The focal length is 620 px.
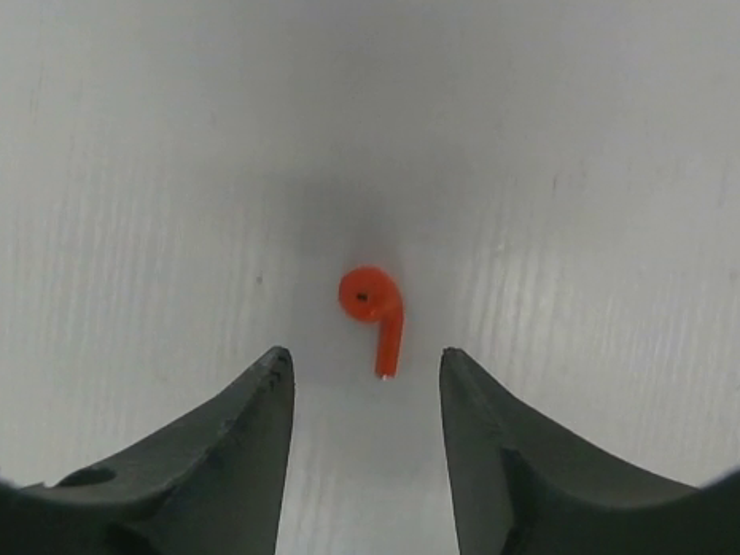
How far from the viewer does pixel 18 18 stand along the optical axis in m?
0.169

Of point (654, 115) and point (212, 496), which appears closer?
point (212, 496)

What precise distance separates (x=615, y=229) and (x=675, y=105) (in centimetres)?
3.7

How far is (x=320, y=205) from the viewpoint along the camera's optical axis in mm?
175

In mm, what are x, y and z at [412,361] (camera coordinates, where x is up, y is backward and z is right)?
(-25, -180, 12)

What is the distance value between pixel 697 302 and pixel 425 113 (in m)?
0.095

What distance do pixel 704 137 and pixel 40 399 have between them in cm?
20.6

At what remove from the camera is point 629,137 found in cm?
17.1

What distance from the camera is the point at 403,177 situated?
6.83 inches

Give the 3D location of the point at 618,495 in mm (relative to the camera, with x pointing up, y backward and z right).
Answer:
(-23, -64, 26)

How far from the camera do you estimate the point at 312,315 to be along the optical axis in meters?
0.179

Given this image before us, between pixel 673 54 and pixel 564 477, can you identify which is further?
pixel 673 54

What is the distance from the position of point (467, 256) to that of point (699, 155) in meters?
0.071

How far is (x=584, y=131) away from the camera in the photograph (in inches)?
6.74

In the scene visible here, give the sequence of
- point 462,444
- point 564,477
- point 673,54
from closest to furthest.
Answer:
point 564,477 → point 462,444 → point 673,54

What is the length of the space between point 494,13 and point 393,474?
0.134 meters

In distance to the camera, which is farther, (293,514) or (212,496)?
(293,514)

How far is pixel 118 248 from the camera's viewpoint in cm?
17.7

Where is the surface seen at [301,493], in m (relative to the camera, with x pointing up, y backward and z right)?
(-0.065, -0.186, -0.021)

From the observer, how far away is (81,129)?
173mm

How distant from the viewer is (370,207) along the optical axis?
17.5 centimetres

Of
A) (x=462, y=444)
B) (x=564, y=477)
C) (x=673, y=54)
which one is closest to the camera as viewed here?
(x=564, y=477)

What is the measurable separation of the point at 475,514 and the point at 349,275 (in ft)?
0.288
